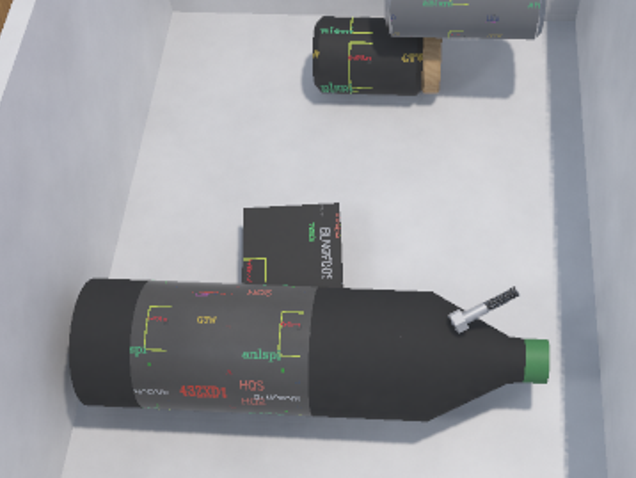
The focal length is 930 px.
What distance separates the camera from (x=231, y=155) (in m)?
0.794

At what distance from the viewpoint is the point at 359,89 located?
0.795m

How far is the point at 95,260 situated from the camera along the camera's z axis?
70.1 centimetres

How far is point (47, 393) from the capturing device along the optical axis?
2.018 feet

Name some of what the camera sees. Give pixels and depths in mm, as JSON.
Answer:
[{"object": "jar", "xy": [372, 59], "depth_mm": 774}, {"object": "box", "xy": [292, 246], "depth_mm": 703}]
